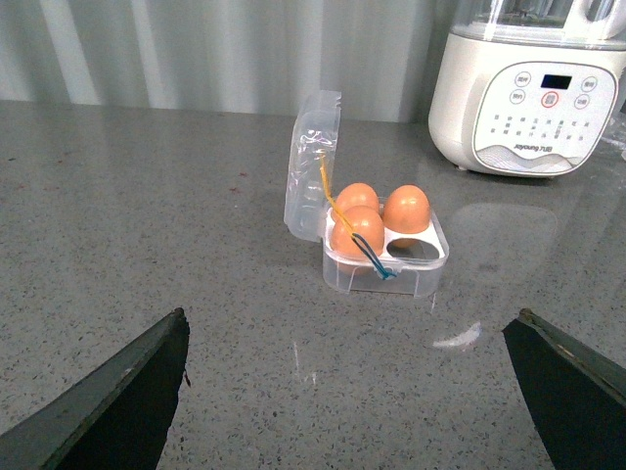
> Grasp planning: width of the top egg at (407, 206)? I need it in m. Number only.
0.039
